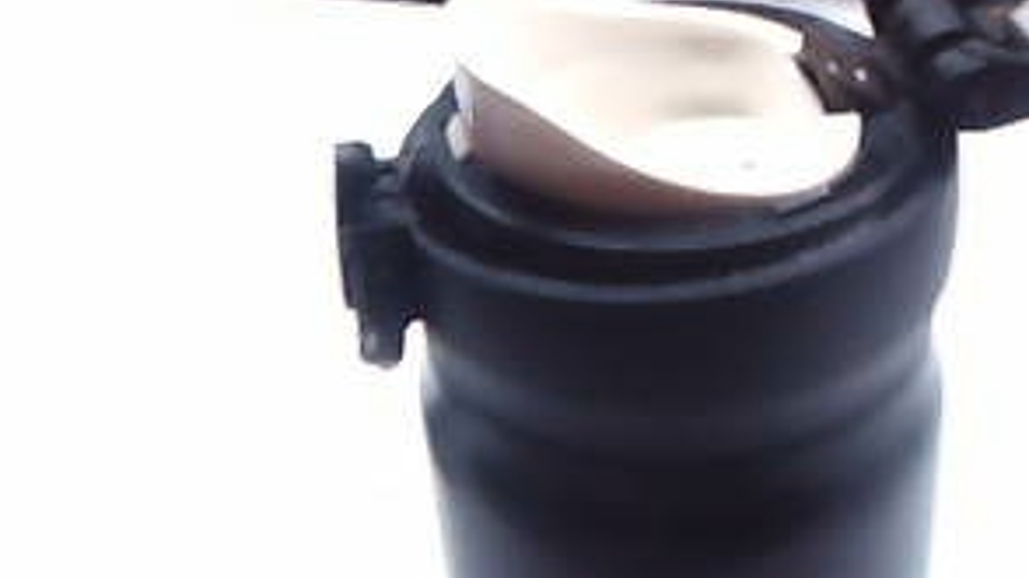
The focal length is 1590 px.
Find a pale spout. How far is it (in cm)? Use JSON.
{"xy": [652, 106], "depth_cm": 17.1}
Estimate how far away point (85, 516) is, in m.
0.439
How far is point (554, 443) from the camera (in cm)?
16.9
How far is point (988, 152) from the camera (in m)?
0.520
